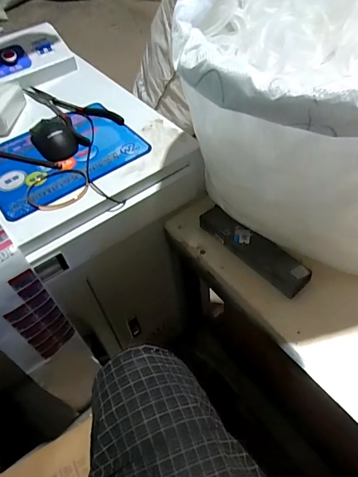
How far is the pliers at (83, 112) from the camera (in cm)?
72.9
